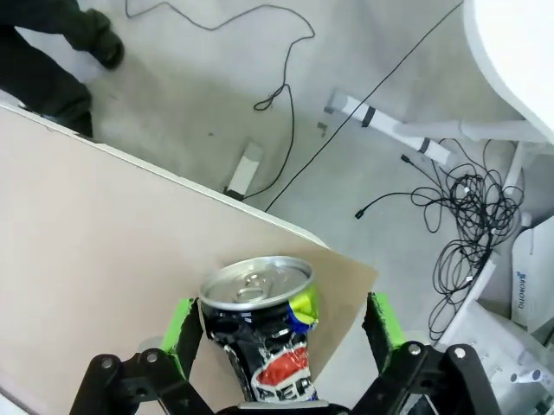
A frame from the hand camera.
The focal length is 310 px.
Question: What is the distance between the bare grey floor at pixel (199, 95) and the white table leg at pixel (380, 122), measured point to point?
Answer: 611 mm

Question: What depth would a depth sensor at the camera report for the bare grey floor at pixel (199, 95)?
Answer: 970 mm

Question: Is the white table leg at pixel (380, 122) farther from the camera than point (151, 211), or is it the other way around?
Answer: The white table leg at pixel (380, 122)

Question: Is point (278, 213) more than 2400 mm from where the picture was taken? Reply YES or NO.
Answer: NO

Question: I'd like the distance from the camera to point (447, 345).
Answer: 1141 mm

